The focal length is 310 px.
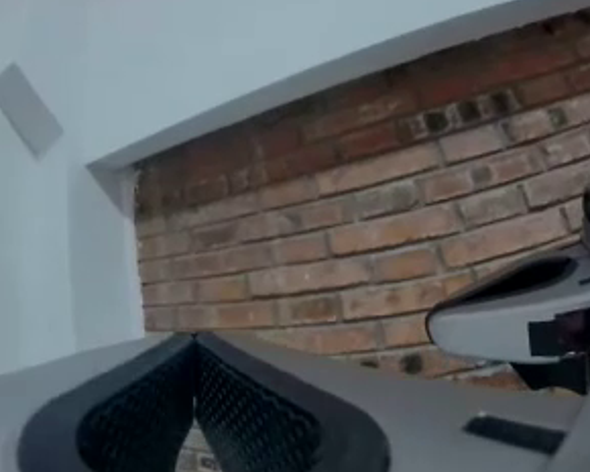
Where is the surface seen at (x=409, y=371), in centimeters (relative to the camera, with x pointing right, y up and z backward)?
(21.1, -23.9, -55.8)

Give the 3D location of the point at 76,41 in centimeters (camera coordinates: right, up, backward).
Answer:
(-57.8, 54.3, -59.2)

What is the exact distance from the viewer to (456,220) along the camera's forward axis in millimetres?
556

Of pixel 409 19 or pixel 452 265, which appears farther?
pixel 452 265

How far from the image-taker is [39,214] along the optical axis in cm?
55.4

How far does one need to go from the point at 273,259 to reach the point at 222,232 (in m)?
0.128

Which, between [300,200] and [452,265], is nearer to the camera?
[452,265]

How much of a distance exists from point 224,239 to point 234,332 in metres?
0.201

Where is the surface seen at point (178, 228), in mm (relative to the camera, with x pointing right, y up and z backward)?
(-273, 12, -692)

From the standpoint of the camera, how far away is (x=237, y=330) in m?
0.641

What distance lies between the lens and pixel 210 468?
0.632 meters

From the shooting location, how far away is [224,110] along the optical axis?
549 mm

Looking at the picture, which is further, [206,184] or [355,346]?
[206,184]

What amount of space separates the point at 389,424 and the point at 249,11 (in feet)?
2.178

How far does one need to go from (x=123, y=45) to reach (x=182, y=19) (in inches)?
7.30

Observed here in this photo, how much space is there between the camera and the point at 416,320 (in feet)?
1.851

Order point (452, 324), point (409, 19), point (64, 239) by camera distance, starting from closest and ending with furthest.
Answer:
point (452, 324), point (409, 19), point (64, 239)

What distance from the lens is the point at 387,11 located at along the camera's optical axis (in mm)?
453

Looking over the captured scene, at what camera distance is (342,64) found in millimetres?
496

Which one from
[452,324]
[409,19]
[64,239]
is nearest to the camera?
[452,324]

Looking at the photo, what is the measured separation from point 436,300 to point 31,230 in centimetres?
86.8

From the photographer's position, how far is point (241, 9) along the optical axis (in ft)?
1.686

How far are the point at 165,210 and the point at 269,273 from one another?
303 millimetres
